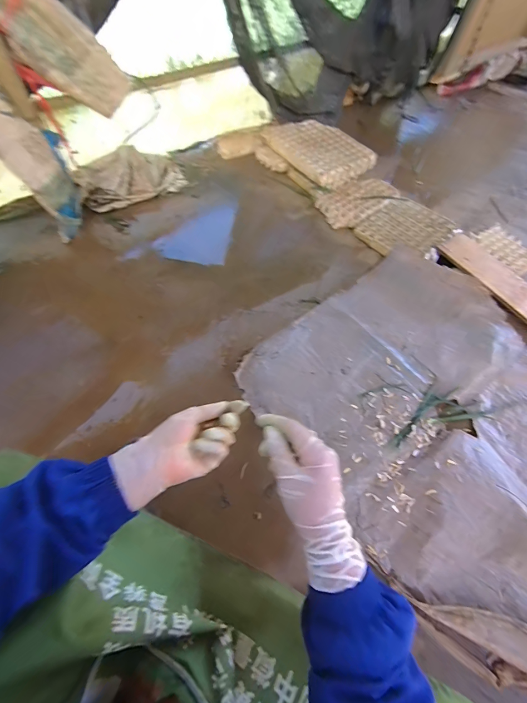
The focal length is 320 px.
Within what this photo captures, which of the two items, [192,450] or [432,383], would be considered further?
[432,383]

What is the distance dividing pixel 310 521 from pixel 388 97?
224.4 cm

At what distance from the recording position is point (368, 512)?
0.77 meters

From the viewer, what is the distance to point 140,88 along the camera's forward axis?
1.15 metres

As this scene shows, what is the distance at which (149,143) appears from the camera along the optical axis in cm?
133.0

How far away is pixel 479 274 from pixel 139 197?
1324 millimetres

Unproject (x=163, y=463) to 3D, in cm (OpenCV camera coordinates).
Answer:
(-10.4, 11.7, 33.4)

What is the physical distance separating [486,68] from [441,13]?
2.070ft

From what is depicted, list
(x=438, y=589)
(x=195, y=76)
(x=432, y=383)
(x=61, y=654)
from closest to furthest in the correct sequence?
(x=61, y=654)
(x=438, y=589)
(x=432, y=383)
(x=195, y=76)

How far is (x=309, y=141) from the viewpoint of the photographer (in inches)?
55.57

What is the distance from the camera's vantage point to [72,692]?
0.34 metres

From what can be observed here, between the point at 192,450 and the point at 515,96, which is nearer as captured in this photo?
the point at 192,450

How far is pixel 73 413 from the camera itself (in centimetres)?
151.5

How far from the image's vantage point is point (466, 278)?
1.11m

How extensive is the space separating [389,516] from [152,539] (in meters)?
0.60

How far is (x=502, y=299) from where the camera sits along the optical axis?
110.3 centimetres

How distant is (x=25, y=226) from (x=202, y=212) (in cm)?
67.9

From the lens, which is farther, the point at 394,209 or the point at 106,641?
the point at 394,209

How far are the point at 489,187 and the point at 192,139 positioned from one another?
139.9 cm

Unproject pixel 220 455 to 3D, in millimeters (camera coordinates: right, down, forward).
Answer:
(-51, 123, 381)

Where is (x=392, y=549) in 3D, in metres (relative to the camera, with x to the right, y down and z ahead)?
(0.294, 0.453, 0.731)

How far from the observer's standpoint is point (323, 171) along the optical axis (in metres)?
1.30

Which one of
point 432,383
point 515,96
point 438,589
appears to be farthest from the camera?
point 515,96
